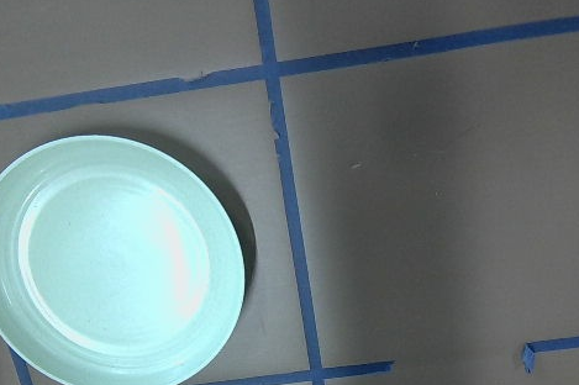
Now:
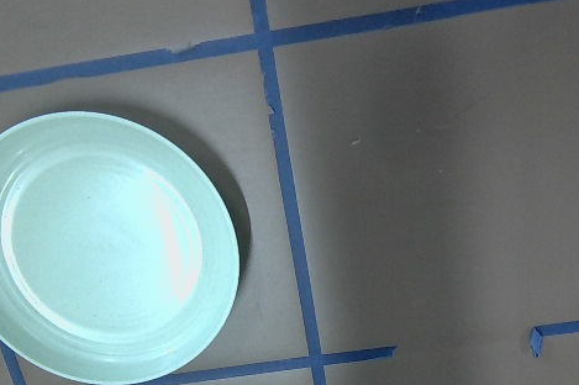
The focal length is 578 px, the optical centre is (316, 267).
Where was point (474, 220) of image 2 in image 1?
[469, 240]
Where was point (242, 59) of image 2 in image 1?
[251, 88]
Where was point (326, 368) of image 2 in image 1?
[326, 381]
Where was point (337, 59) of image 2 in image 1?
[339, 89]
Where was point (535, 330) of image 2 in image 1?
[527, 346]
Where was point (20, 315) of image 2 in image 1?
[34, 327]
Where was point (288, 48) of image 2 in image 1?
[293, 78]
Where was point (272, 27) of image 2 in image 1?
[279, 59]
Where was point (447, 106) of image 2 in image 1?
[442, 133]
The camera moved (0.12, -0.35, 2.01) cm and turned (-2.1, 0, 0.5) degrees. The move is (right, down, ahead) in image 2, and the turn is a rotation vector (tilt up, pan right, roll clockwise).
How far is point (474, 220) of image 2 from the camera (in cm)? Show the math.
Same point in image 1: (469, 240)
Lens distortion: small
Without the rotation = (469, 240) rotated by (2.1, 0, -0.5) degrees = (469, 217)
Disparity in x = 469 - 474 = -5 px, too small to triangulate
Depth by eye: about 41.2 cm
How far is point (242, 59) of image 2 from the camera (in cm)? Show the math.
Same point in image 1: (251, 88)
Lens distortion: small
Without the rotation = (251, 88) rotated by (2.1, 0, -0.5) degrees = (249, 65)
Disparity in x = 249 - 242 = 7 px, too small to triangulate
Depth by eye: about 37.6 cm
